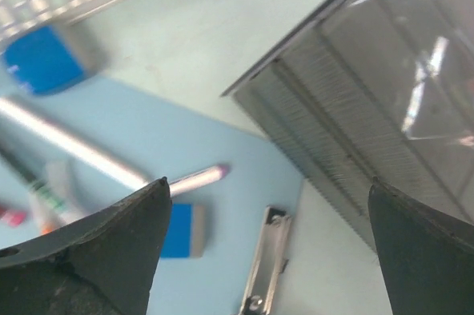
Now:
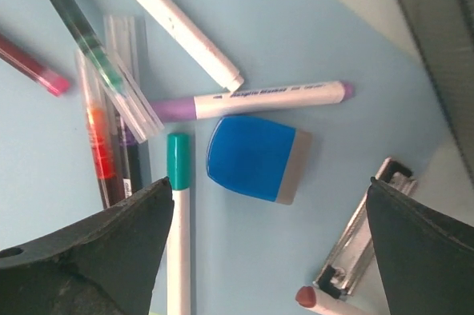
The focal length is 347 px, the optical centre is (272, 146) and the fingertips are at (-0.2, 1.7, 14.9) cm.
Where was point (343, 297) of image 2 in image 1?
out of view
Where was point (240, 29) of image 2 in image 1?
[143, 150]
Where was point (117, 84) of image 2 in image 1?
[61, 206]
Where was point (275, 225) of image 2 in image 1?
[195, 275]
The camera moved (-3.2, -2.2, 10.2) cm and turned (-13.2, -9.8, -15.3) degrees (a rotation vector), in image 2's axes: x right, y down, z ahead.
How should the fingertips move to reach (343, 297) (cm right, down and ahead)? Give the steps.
Match in image 1: out of view, so can't triangulate
Depth by eye ≈ 22.6 cm
Right of the camera = (x - centre x) · depth / focal length = (343 - 272) · 22.6 / 347 = 4.6 cm
Down from the camera = (y - centre y) · depth / focal length = (297 - 146) · 22.6 / 347 = 9.8 cm
From the fingertips = (right, down, depth) - fingertips = (4.6, 9.8, 22.6) - (-0.2, 1.7, 14.9) = (4.8, 8.1, 7.7) cm
Between the fingers? no
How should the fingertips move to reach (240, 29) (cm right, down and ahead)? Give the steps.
Match in image 1: (143, 150)
Lens distortion: too large to triangulate
Depth by eye ≈ 19.3 cm
Right of the camera = (x - centre x) · depth / focal length = (240 - 272) · 19.3 / 347 = -1.8 cm
Down from the camera = (y - centre y) · depth / focal length = (29 - 146) · 19.3 / 347 = -6.5 cm
From the fingertips = (right, down, depth) - fingertips = (-1.8, -6.5, 19.3) - (-0.2, 1.7, 14.9) = (-1.6, -8.2, 4.4) cm
Between the fingers? no
